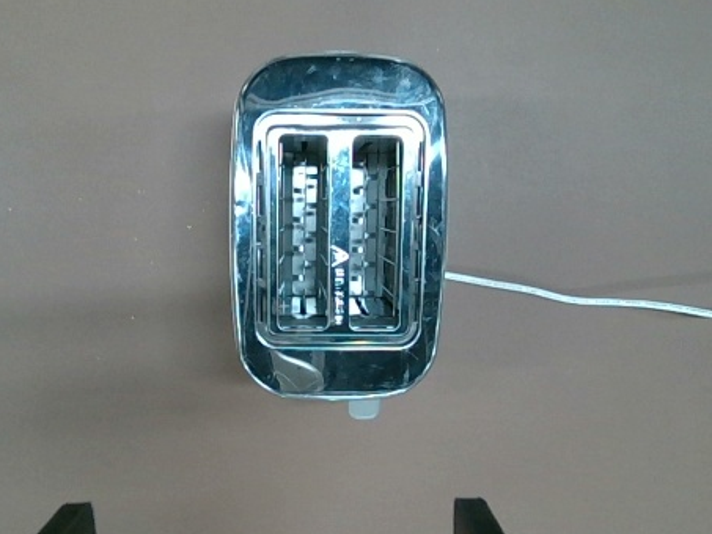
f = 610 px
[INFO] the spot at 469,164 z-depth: 620 millimeters
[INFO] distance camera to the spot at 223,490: 629 millimeters
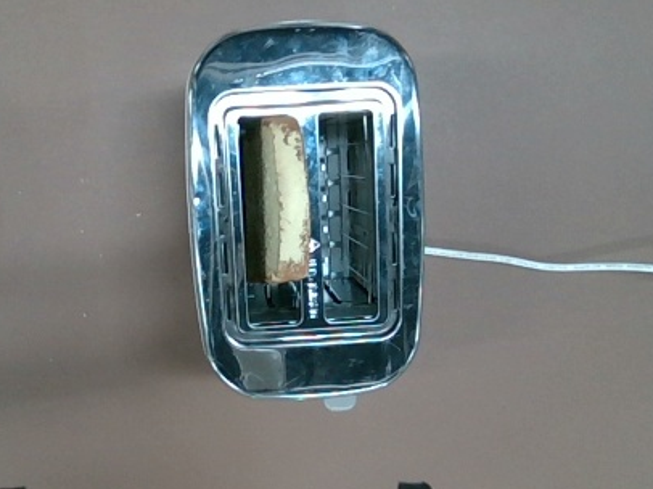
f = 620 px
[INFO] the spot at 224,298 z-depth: 407 millimeters
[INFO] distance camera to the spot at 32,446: 578 millimeters
